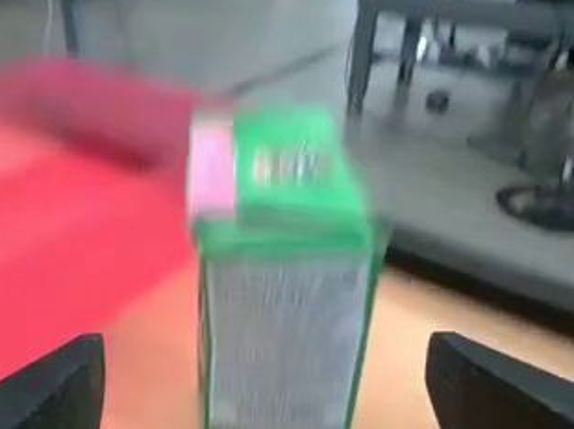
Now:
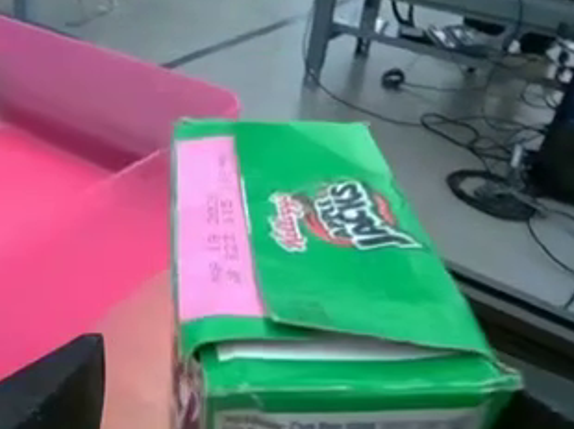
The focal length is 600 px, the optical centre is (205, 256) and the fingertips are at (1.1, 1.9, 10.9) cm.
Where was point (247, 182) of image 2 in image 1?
[241, 152]
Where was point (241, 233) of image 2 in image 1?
[230, 175]
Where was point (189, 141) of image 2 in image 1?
[200, 125]
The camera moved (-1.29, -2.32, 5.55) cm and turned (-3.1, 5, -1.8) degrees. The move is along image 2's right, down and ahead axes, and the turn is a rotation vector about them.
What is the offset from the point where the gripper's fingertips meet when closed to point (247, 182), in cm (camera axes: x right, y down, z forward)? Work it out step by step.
In image 1: (241, 152)
Lens distortion: small
Without the rotation = (241, 152) rotated by (3.1, -5, 1.8) degrees = (192, 119)
Disparity in y = 119 - 182 = -63 px
Pixels from centre = 119 - 256 = -137 px
Depth = (focal length * move down - pixels from centre * move ahead) / disparity = (600 * (-2.32) - (-137) * 5.55) / (-63) = (-1392 - (-760.35)) / (-63) = -631.65 / (-63) = 10.0 cm
Right of the camera = (x - centre x) * depth / focal length = (247 - 205) * 10.0 / 600 = 0.7 cm
Down from the camera = (y - centre y) * depth / focal length = (182 - 256) * 10.0 / 600 = -1.2 cm
From the fingertips = (right, down, depth) - fingertips = (0.7, -1.2, 10.0) - (1.1, 1.9, 10.9) = (-0.4, -3.1, -0.9) cm
Would the fingertips close on that exact spot? no
